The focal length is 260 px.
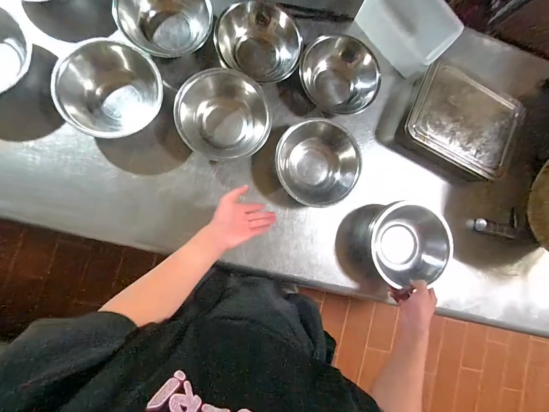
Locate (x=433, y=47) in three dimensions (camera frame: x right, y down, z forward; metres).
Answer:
(0.393, -0.392, 0.647)

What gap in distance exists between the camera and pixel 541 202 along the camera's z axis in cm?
75.1

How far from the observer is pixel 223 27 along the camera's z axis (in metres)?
0.568

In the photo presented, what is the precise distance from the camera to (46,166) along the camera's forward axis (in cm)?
53.7

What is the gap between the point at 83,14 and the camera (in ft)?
1.984

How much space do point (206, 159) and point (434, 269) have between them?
562 millimetres

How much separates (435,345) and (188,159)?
1.776 metres

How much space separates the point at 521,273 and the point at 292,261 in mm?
628

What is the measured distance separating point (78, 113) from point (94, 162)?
0.103 metres

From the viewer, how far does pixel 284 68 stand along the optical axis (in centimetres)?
60.6

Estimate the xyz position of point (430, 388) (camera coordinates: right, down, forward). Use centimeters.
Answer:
(93.0, 108.9, 155.9)

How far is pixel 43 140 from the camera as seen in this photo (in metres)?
0.531

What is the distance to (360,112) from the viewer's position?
639 millimetres

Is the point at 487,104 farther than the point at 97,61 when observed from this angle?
Yes

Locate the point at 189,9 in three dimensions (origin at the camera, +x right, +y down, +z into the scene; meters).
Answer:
(-0.189, -0.434, 0.578)

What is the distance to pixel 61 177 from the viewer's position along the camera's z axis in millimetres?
542

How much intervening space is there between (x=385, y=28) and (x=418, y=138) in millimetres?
325

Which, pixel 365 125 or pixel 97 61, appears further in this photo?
pixel 365 125

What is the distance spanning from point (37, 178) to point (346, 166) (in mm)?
659

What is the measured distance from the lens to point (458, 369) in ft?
4.983
